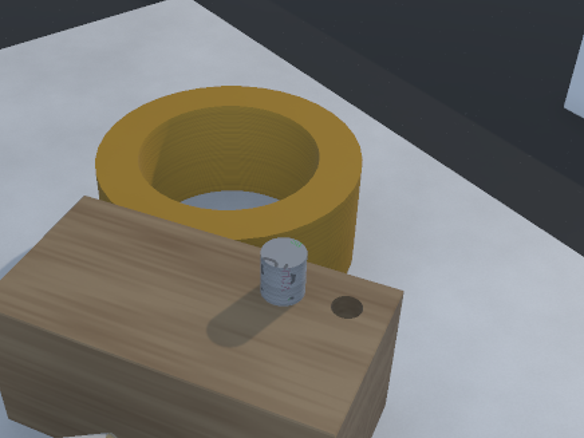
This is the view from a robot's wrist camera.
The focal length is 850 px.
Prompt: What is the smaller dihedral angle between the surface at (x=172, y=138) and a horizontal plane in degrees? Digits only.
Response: 90

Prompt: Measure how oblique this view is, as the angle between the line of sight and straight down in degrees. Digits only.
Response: 51

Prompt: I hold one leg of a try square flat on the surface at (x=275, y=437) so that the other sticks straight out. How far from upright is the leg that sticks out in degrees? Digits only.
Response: 90

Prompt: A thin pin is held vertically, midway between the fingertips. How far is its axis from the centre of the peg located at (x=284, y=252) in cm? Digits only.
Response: 15

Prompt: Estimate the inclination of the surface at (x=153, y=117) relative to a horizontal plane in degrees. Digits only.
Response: 0

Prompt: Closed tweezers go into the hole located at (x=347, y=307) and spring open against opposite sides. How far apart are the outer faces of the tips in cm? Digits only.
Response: 1

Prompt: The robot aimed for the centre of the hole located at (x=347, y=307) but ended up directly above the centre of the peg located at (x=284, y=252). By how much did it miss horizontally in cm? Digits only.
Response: 2

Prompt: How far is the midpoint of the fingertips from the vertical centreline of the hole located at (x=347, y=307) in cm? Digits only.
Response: 14

